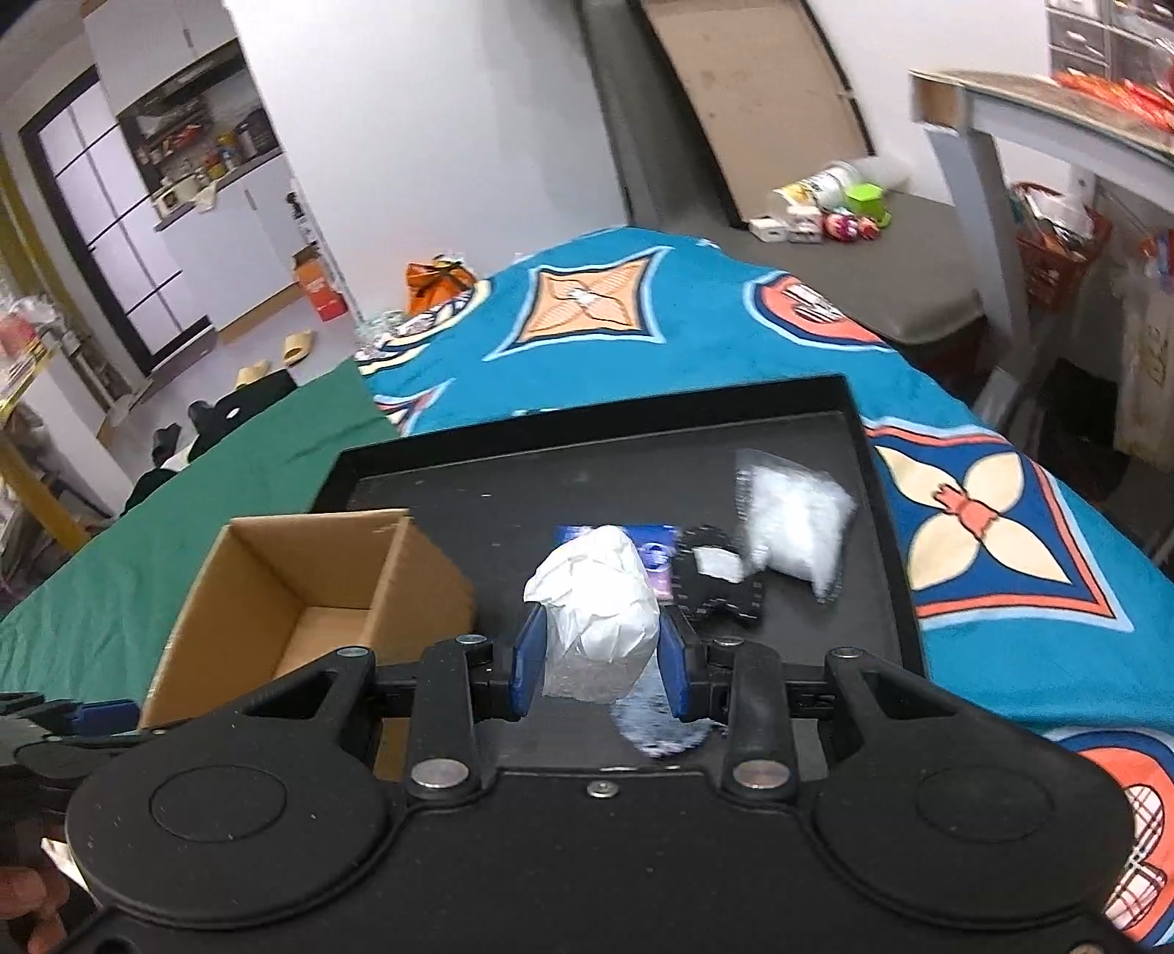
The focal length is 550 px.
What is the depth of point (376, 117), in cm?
104.4
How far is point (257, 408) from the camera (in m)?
1.030
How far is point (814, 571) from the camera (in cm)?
24.2
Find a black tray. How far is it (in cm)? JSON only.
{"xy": [491, 492], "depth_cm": 36.2}
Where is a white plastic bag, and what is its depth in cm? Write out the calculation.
Pixel: (593, 588)
Edge pixels: (578, 537), (611, 701)
Span in the image = sqrt((611 - 578)**2 + (701 - 537)**2) = 167 px
Actual span ~ 4.2 cm
Distance from the camera = focal length * actual span / span in the image = 550 * 4.2 / 167 = 13.8 cm
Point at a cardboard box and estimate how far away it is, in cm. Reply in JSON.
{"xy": [283, 591], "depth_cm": 30.4}
